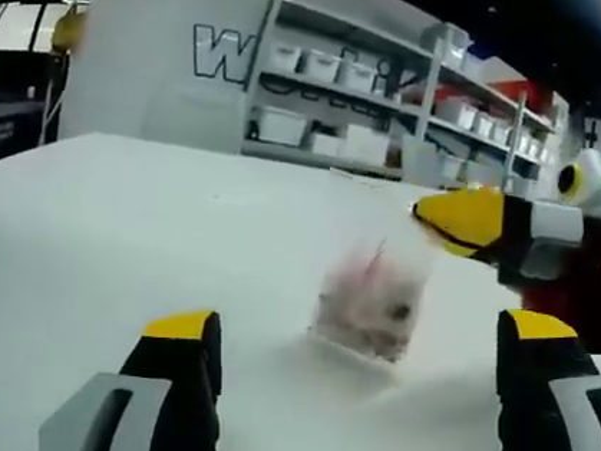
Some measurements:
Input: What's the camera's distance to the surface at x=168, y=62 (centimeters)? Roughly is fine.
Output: 224 cm
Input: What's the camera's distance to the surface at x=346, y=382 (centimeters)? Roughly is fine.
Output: 19 cm
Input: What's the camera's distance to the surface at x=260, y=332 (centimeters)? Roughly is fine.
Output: 23 cm
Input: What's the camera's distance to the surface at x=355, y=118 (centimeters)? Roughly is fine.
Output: 307 cm
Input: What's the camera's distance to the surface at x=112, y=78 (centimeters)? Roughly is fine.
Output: 208 cm
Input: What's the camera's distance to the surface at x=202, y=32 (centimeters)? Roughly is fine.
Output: 224 cm
